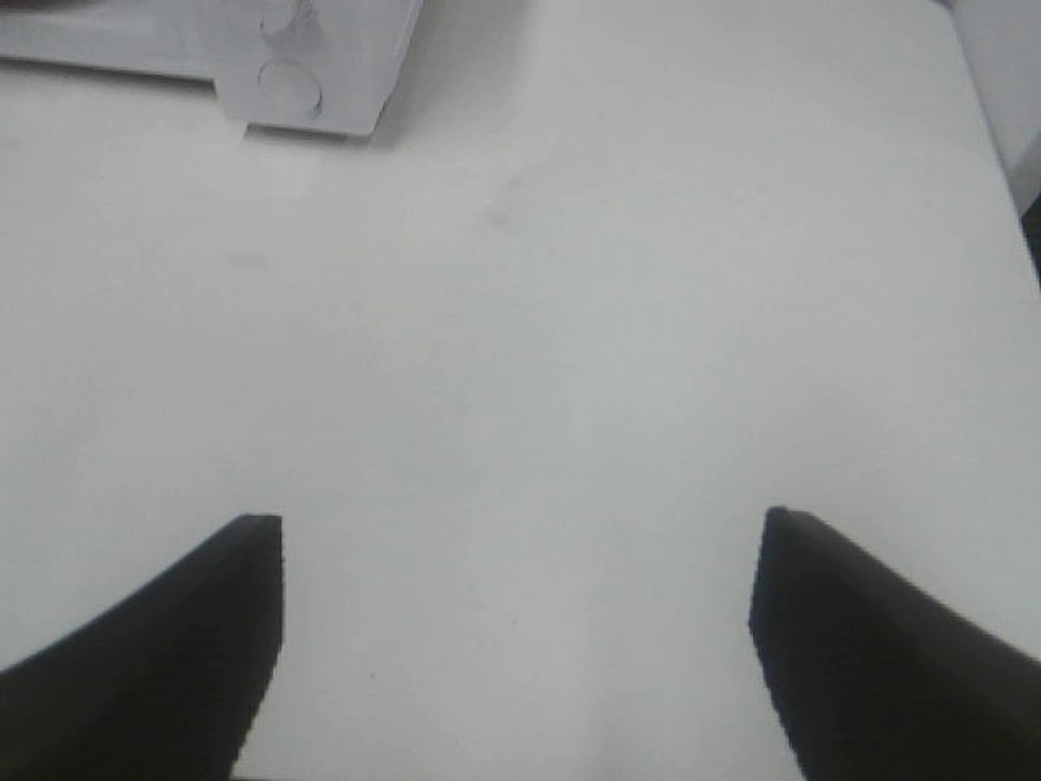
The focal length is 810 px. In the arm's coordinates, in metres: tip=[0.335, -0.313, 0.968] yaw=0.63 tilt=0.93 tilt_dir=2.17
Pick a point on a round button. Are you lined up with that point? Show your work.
Round button: at (290, 88)
Where the gripper would land if lowered vertically: (486, 758)
Gap right in the picture ≈ -0.118 m
Gap up in the picture ≈ 0.348 m
Picture right, in the arm's axes = (cos(yaw), sin(yaw)) = (cos(0.63), sin(0.63)) = (0.808, 0.589)
Picture up, in the arm's axes = (-sin(yaw), cos(yaw)) = (-0.589, 0.808)
Move = gap right × picture right + gap up × picture up = -0.118 × (0.808, 0.589) + 0.348 × (-0.589, 0.808) = (-0.300, 0.212) m
New position = tip + move = (0.335, -0.313) + (-0.300, 0.212) = (0.035, -0.101) m
Distance to move = √((-0.300)² + 0.212²) = 0.367 m
Lined up (within 0.02 m)? 0.367 ≥ 0.02, so no
